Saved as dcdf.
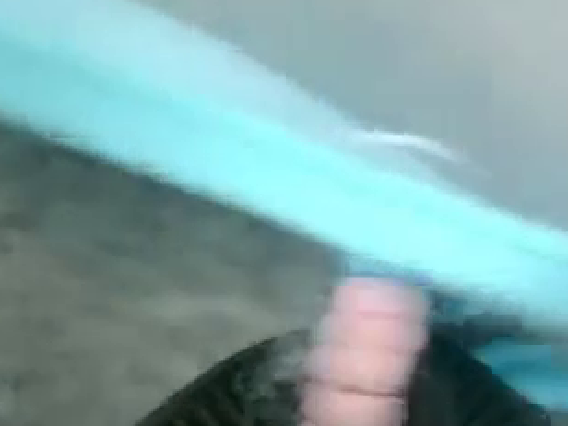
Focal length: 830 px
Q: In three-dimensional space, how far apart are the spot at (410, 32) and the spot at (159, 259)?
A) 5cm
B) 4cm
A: A) 5cm
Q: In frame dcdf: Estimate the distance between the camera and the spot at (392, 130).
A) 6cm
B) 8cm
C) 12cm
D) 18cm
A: C) 12cm
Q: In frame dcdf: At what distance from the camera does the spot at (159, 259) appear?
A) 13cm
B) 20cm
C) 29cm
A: A) 13cm
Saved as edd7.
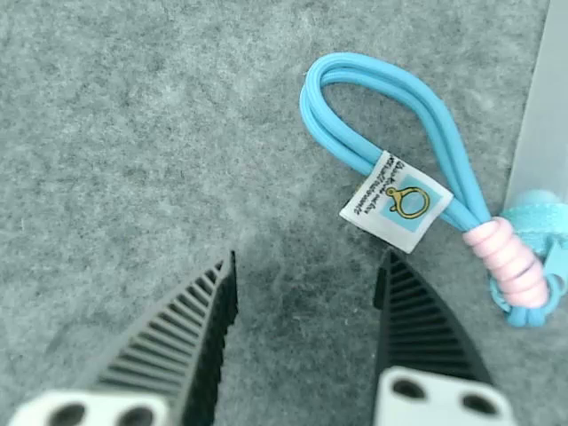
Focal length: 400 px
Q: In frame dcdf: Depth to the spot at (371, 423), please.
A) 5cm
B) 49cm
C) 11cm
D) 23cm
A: C) 11cm
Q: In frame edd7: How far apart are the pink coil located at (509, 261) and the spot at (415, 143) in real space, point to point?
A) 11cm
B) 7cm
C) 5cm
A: C) 5cm
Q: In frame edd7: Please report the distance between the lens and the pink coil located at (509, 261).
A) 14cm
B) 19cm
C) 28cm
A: A) 14cm
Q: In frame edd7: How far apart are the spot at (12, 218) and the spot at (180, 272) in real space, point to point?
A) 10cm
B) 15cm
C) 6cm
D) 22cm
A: C) 6cm
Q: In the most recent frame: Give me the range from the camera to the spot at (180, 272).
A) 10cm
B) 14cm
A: B) 14cm
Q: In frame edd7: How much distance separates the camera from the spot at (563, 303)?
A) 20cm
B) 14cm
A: B) 14cm
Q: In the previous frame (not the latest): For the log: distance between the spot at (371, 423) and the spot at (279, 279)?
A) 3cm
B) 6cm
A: A) 3cm
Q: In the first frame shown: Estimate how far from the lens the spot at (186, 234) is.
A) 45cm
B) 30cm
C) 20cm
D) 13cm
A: D) 13cm
